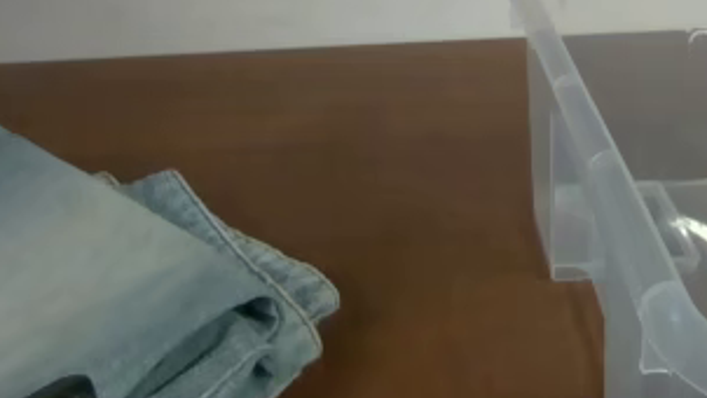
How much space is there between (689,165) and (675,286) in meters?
0.275

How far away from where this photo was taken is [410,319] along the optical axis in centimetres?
35.2

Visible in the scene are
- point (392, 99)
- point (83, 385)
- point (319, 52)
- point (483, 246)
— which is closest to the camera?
point (83, 385)

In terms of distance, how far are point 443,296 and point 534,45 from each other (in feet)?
0.445

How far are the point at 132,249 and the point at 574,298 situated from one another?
19.9 cm

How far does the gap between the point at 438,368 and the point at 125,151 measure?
264 mm

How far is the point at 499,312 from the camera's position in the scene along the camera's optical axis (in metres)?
0.351

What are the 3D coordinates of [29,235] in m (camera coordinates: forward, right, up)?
(0.357, -0.137, -0.015)

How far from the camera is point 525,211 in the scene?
0.414 m

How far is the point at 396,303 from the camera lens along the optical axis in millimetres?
362

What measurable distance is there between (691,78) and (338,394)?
0.238 metres

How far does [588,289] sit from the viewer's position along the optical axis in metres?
0.357

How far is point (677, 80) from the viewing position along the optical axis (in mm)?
377

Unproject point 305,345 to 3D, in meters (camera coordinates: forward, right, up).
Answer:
(0.308, -0.017, -0.056)

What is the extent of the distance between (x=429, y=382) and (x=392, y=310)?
0.048 meters

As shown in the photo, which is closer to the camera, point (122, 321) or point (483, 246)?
point (122, 321)

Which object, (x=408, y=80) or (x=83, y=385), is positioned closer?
(x=83, y=385)

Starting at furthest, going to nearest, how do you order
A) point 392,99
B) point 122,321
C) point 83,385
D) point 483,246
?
point 392,99, point 483,246, point 122,321, point 83,385

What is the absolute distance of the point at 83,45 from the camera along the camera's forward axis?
24.21 inches

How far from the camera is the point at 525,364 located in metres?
0.323

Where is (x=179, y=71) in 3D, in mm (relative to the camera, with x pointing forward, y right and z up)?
(592, -127, 96)

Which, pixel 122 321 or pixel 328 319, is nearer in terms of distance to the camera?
pixel 122 321

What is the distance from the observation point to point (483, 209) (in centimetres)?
41.9
